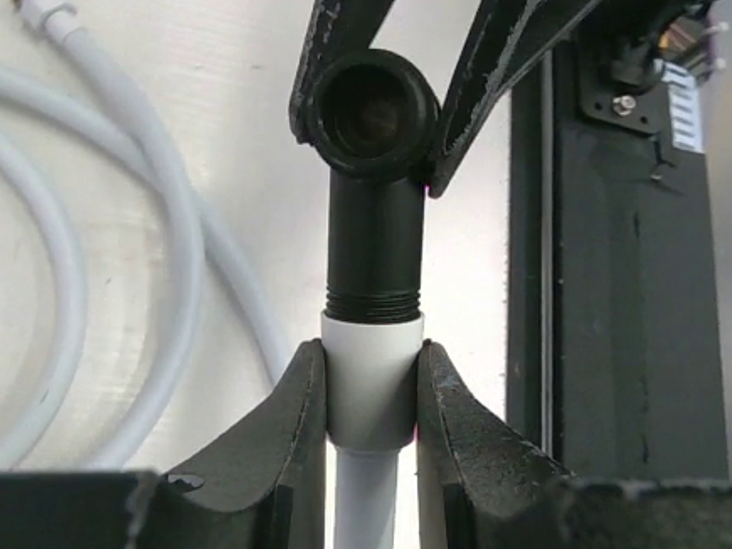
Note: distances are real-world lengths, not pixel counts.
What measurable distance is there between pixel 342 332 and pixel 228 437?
5.0 centimetres

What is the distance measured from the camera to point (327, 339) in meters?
0.142

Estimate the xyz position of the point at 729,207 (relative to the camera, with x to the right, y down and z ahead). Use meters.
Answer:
(0.274, -0.050, 0.488)

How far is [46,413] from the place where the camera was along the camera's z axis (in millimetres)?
296

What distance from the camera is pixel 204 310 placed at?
33.7 centimetres

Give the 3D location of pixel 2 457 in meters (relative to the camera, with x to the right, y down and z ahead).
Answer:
(-0.156, 0.078, 0.284)

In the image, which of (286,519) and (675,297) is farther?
(675,297)

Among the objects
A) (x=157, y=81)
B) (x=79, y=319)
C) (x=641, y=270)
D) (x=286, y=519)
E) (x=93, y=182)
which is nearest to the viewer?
(x=286, y=519)

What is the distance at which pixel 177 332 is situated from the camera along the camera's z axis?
1.055 ft

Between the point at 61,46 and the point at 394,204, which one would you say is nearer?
the point at 394,204

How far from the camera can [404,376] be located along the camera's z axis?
0.461 feet

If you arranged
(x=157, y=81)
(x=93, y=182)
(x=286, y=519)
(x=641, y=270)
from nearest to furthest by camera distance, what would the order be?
(x=286, y=519) < (x=93, y=182) < (x=157, y=81) < (x=641, y=270)

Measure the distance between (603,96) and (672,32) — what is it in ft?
0.356

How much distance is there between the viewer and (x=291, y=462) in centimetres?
8.3

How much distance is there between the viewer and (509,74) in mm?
129

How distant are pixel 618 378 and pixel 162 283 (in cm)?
27.9

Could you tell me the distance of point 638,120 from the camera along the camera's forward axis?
46.9cm

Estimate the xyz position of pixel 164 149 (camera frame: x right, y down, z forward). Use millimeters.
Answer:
(-101, -63, 334)

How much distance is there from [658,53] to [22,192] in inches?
17.36

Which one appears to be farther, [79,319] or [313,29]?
[79,319]

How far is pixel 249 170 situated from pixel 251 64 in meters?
0.066

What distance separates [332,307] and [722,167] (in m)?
0.461

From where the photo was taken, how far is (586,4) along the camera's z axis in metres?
0.156
